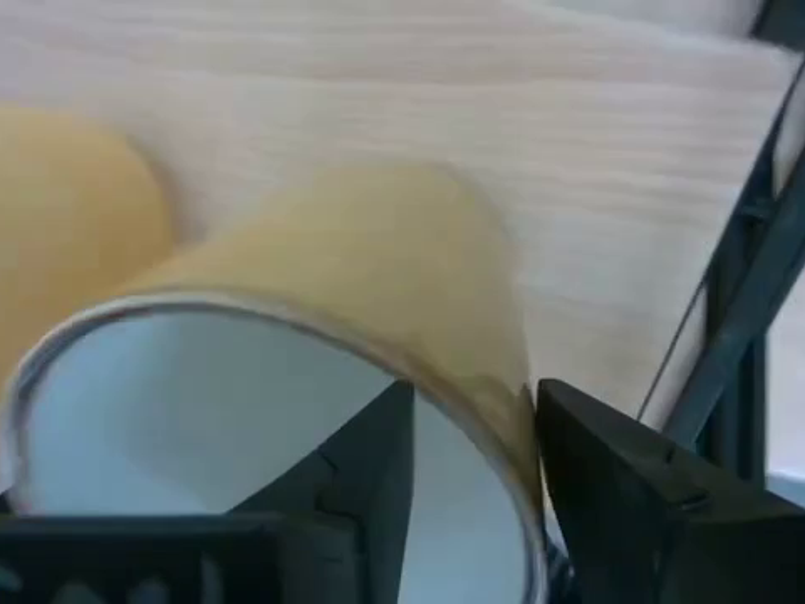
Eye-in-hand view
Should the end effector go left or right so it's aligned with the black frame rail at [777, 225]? right
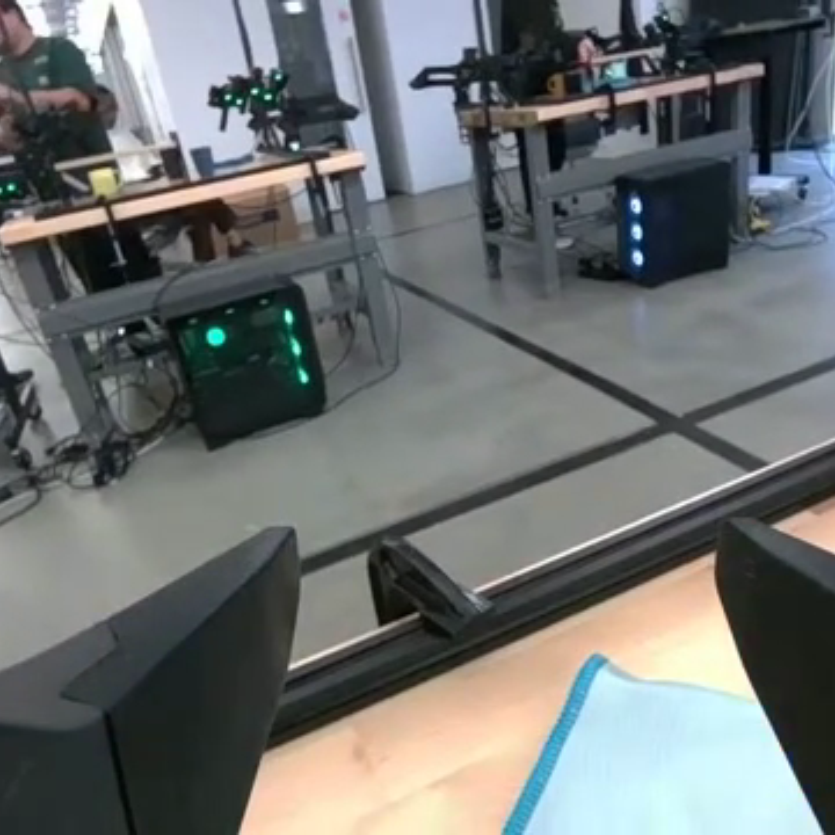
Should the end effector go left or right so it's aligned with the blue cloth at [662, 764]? right
